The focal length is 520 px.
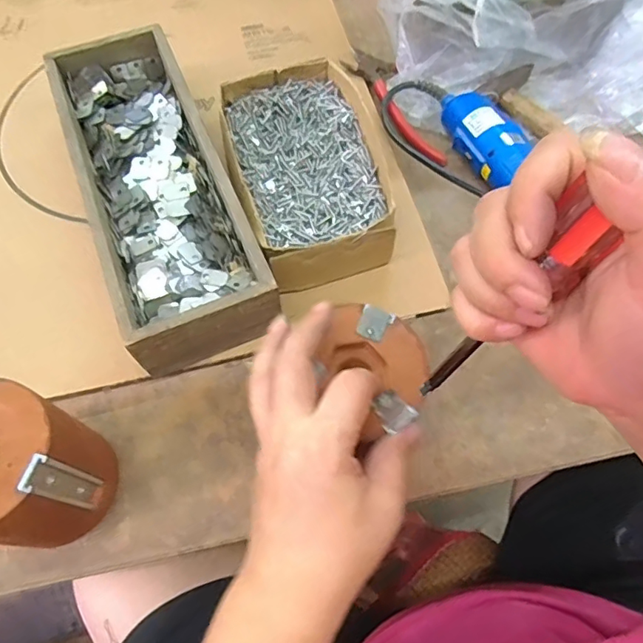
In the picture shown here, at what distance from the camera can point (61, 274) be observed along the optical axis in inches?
15.82

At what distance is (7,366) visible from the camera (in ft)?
1.234

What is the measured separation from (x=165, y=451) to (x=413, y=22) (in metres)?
0.419

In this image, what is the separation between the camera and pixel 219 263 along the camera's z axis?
1.234ft

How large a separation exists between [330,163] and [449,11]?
16.6 centimetres

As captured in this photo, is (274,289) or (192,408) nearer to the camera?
(274,289)

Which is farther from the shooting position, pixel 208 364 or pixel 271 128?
pixel 271 128

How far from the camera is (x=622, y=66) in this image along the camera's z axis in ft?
1.494

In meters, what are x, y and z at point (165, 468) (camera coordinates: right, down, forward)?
(-0.106, 0.100, 0.353)

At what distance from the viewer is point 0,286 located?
0.402 metres

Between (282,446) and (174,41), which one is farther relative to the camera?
(174,41)

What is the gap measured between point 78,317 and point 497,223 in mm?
322

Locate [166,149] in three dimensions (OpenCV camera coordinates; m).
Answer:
(-0.126, -0.140, 0.422)

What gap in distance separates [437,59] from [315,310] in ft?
1.085

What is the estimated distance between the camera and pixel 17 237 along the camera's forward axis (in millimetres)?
418

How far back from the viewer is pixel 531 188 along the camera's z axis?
16.6 cm

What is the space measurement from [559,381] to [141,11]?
55.7 centimetres

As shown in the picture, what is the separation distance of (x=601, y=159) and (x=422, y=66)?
0.391 m

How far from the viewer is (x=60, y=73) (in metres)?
0.428

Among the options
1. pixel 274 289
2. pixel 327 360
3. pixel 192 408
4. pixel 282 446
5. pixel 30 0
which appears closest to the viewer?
pixel 282 446

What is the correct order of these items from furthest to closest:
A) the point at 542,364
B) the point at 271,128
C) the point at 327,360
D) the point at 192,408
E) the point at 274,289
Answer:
1. the point at 271,128
2. the point at 192,408
3. the point at 274,289
4. the point at 327,360
5. the point at 542,364

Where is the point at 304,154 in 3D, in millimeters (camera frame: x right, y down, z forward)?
(-14, -139, 431)

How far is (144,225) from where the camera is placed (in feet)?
1.287
